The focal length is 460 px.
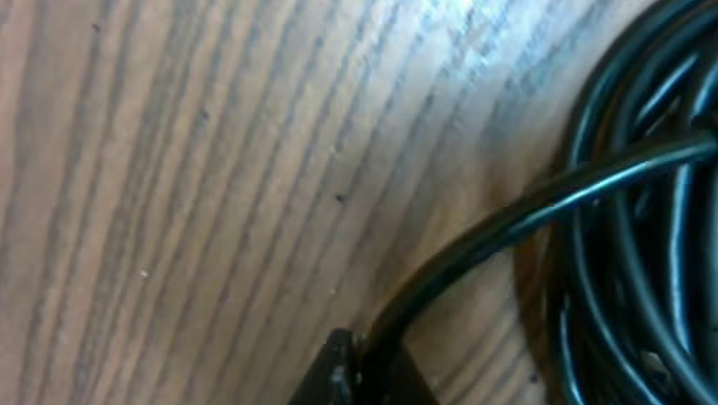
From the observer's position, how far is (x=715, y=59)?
75 millimetres

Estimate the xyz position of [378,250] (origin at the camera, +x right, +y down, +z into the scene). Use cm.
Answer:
(0.4, 1.1, 10.6)

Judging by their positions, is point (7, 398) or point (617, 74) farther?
point (7, 398)

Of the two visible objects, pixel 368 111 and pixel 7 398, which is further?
pixel 7 398

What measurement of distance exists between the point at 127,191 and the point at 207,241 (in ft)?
0.085

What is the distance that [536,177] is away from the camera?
0.095m

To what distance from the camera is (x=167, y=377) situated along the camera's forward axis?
0.126 metres

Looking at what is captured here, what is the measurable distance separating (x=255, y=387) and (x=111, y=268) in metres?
0.050

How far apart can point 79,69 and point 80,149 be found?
0.021 metres

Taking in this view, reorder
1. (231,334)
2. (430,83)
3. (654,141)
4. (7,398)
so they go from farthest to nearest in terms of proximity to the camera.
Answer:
(7,398), (231,334), (430,83), (654,141)

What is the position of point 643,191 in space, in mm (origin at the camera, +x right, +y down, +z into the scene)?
(51, -2, 82)

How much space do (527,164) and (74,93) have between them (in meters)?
0.115

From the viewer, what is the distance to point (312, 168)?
10.8 cm

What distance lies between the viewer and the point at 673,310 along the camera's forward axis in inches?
3.11

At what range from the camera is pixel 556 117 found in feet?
0.304

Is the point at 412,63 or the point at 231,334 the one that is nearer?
the point at 412,63

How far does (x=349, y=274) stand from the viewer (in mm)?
109

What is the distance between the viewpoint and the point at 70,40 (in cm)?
12.0

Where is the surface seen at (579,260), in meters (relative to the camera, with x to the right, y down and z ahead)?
(0.041, 0.011, 0.084)

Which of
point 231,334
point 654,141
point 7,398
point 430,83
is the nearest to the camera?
point 654,141

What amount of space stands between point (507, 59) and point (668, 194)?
40 mm

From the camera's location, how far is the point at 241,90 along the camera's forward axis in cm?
11.0
